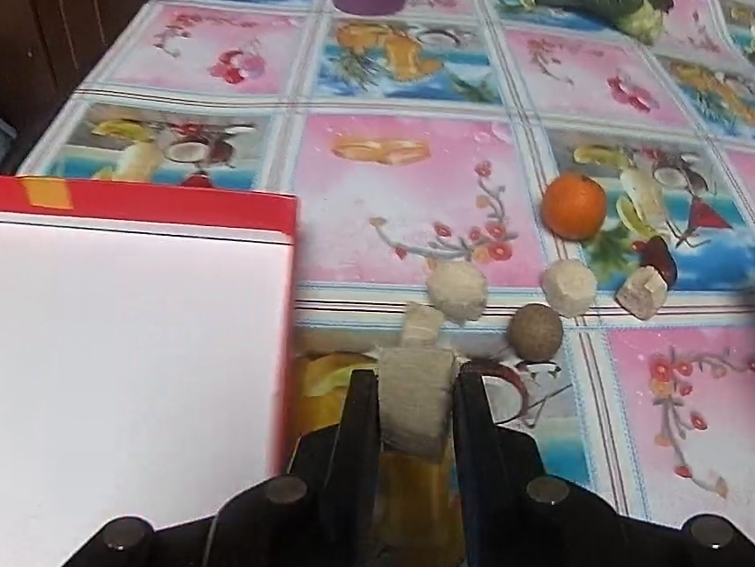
Input: Depth of the orange near [575, 201] from the viewer?
(A) 25.1cm
(B) 15.7cm
(C) 40.1cm
Output: A
Input: How wide should I open the fingers to get around the orange near [575, 201]?
(A) 1.5cm
(B) 3.2cm
(C) 14.9cm
(D) 6.9cm
Output: B
Input: Before I do anything, I need to know how wide the brown ball near [536, 331] is.
(A) 2.2cm
(B) 1.2cm
Output: A
Input: Give the depth of the brown ball near [536, 331] relative to the camera.
(A) 35.0cm
(B) 20.6cm
Output: B
